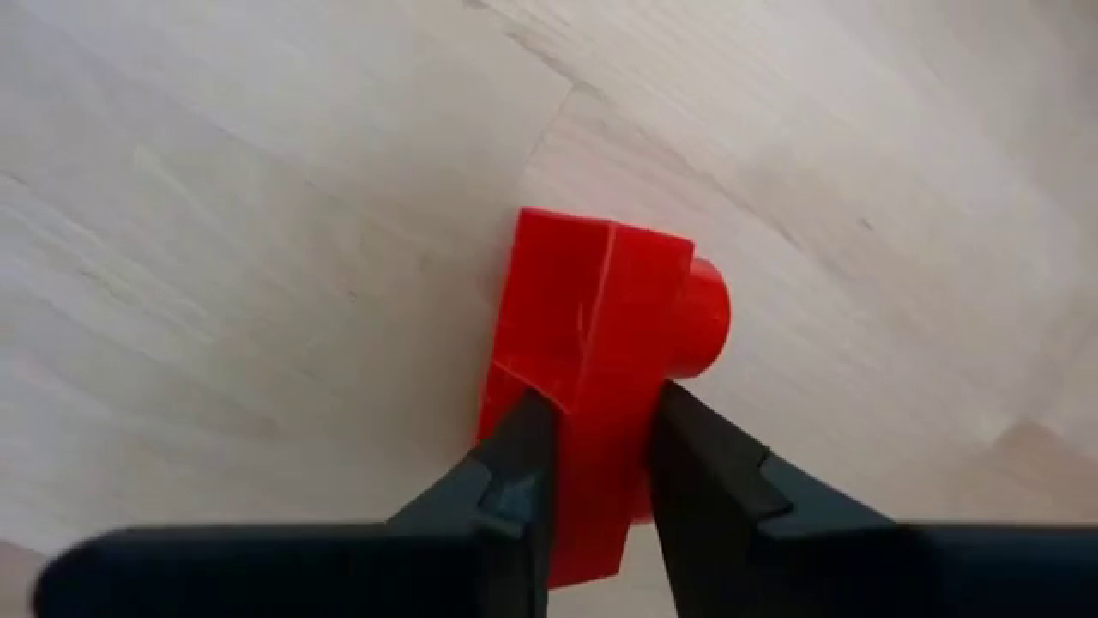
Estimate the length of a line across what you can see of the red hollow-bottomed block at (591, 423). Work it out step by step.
Actual size ≈ 6.1 cm
Opposite edges: (558, 586), (633, 227)
Size in the image = √((633 - 558)² + (586 - 227)²) = 367 px
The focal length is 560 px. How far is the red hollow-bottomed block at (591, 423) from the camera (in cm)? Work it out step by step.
Distance from the camera = focal length × actual size / size in the image = 560 × 6.1 / 367 = 9.3 cm
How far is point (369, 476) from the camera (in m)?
0.12
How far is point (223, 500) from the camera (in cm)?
11.7
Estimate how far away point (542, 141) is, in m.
0.12
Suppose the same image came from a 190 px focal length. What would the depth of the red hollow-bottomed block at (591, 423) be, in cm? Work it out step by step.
Distance from the camera = focal length × actual size / size in the image = 190 × 6.1 / 367 = 3.2 cm
